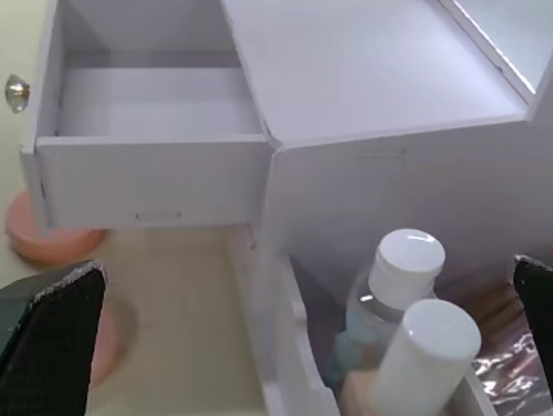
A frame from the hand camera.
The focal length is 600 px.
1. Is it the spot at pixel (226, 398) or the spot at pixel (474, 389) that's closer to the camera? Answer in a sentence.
That's the spot at pixel (474, 389).
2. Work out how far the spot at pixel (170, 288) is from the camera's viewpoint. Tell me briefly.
Around 326 mm.
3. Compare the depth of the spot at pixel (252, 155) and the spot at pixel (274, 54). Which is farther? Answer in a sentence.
The spot at pixel (274, 54) is the farther one.
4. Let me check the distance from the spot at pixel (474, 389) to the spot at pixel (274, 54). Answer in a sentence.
My estimate is 172 mm.
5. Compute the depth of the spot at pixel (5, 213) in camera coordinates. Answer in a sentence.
It's 331 mm away.
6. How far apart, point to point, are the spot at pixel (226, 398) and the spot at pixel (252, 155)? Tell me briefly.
Just about 119 mm.
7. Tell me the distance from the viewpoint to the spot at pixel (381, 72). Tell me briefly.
Approximately 286 mm.
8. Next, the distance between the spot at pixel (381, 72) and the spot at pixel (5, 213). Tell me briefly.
Estimated: 217 mm.
